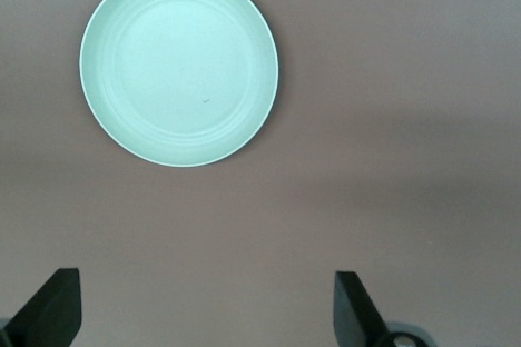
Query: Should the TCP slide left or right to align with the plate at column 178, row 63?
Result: left
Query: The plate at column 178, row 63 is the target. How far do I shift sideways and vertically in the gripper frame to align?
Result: You'd move 58 mm to the left and 90 mm up.
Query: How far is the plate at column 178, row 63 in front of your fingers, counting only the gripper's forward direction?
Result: 355 mm ahead.
